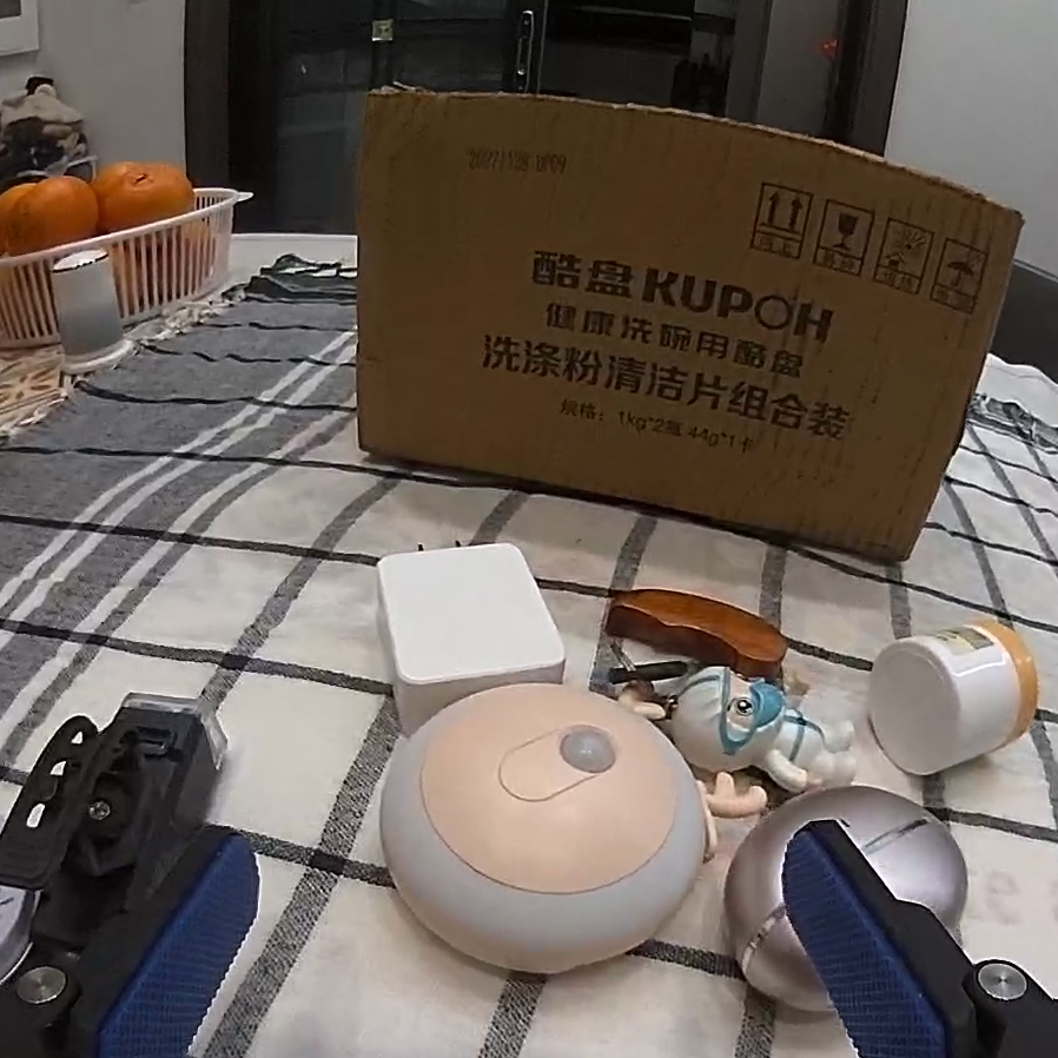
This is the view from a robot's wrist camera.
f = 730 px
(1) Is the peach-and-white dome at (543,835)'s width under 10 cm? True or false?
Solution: true
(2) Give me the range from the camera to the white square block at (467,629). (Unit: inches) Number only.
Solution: 7.5
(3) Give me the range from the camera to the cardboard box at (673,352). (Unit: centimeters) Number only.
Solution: 23.2
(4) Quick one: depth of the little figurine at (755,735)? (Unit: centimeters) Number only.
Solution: 17.3
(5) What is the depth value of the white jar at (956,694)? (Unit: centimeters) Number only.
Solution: 16.6
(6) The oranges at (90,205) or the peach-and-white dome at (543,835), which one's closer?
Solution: peach-and-white dome
